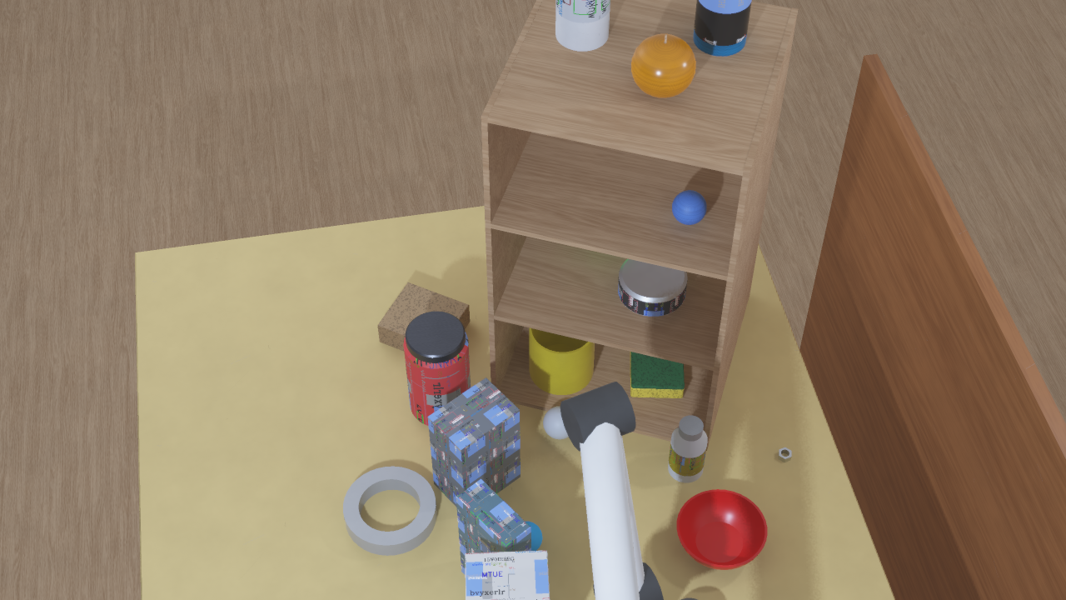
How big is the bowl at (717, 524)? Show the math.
True size ≈ 10.5 cm
Edge pixels: (690, 498), (752, 559)
Apparent size = sqrt((752 - 690)^2 + (559 - 498)^2) = 87 px
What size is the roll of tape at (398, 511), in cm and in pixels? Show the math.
True size ≈ 11.4 cm
Edge pixels: (343, 511), (435, 511)
Apparent size = 435 - 343 = 92 px
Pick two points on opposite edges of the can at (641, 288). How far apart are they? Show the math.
True size ≈ 8.4 cm
Edge pixels: (618, 283), (685, 298)
Apparent size = sqrt((685 - 618)^2 + (298 - 283)^2) = 69 px
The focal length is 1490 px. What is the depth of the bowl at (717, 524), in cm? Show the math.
Distance = focal length * true size / apparent size = 1490 * 10.5 / 87 = 179.8 cm
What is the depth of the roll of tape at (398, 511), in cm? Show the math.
Distance = focal length * true size / apparent size = 1490 * 11.4 / 92 = 184.6 cm
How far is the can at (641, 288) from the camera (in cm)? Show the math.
Distance = focal length * true size / apparent size = 1490 * 8.4 / 69 = 181.4 cm
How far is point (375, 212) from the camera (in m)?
3.310
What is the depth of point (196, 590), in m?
1.793
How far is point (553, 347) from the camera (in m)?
2.019
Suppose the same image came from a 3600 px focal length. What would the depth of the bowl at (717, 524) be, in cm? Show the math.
Distance = focal length * true size / apparent size = 3600 * 10.5 / 87 = 434.5 cm
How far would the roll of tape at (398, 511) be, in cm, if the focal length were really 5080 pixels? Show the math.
Distance = focal length * true size / apparent size = 5080 * 11.4 / 92 = 629.5 cm
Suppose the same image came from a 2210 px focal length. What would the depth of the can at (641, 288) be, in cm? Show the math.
Distance = focal length * true size / apparent size = 2210 * 8.4 / 69 = 269.0 cm
